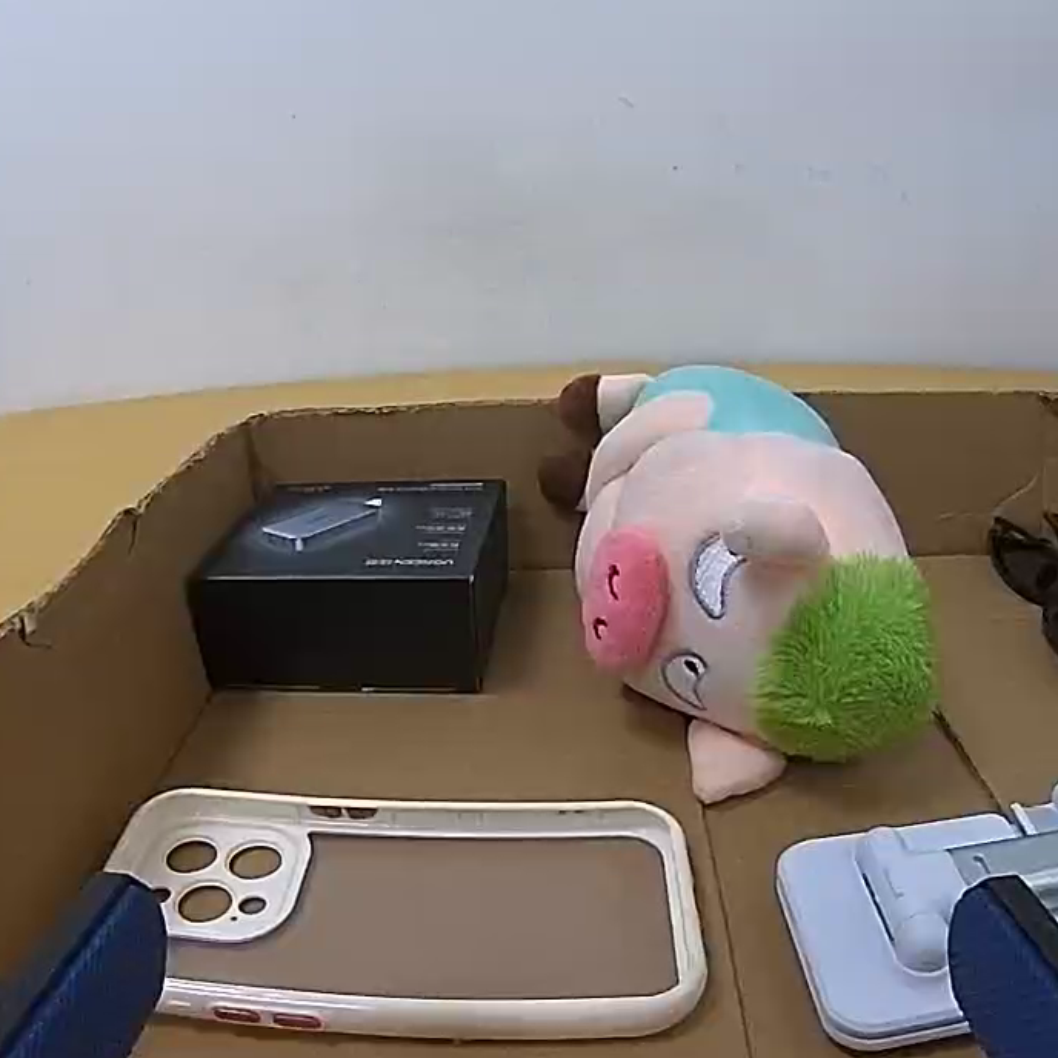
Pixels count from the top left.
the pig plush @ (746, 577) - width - 0.10 m
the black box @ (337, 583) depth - 0.31 m
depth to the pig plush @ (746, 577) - 0.26 m
